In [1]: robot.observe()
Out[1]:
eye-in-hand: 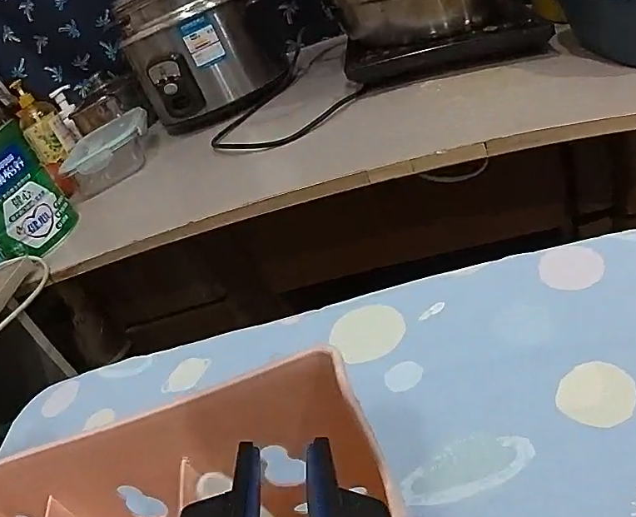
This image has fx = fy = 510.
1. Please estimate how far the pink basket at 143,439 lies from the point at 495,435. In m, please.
Around 0.187 m.
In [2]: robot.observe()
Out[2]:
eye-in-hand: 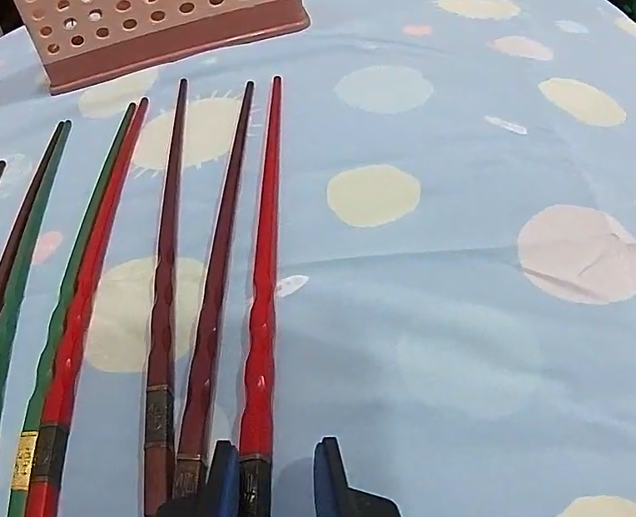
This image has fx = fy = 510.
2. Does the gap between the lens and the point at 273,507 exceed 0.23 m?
No.
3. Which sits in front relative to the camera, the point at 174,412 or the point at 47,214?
The point at 174,412.
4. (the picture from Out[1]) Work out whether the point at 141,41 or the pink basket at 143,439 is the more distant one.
The point at 141,41.
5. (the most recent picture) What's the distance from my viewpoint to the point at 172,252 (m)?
Around 0.185 m.
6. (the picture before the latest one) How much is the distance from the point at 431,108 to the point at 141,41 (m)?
Around 0.459 m.
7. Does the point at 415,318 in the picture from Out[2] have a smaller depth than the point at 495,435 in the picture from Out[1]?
Yes.
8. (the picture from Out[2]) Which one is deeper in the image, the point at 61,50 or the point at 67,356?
The point at 61,50.
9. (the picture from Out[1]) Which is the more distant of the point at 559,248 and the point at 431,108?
The point at 431,108.
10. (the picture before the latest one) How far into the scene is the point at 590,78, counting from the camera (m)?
Around 0.503 m.
